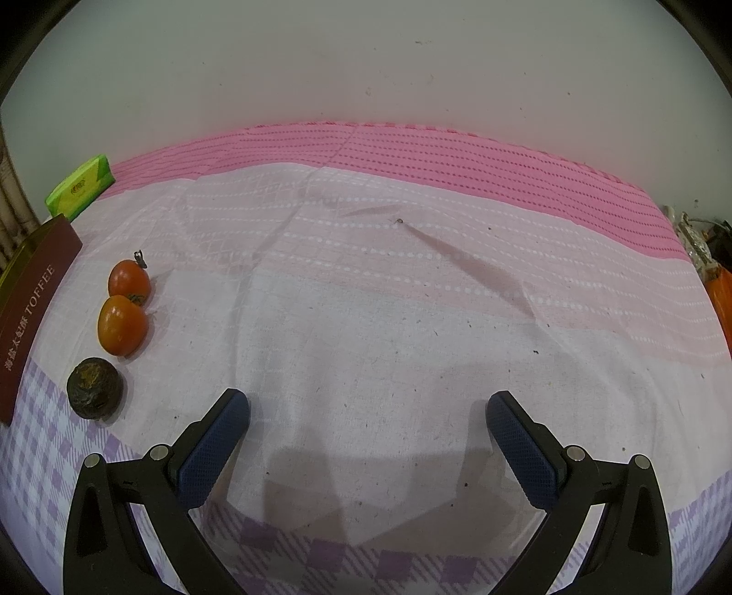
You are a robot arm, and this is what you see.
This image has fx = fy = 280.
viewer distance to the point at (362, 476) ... 9.4 centimetres.
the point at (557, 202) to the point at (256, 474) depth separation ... 12.3 centimetres.
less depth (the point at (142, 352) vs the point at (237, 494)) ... The point at (237, 494).
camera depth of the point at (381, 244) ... 16.2 centimetres.
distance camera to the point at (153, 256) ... 16.9 centimetres.
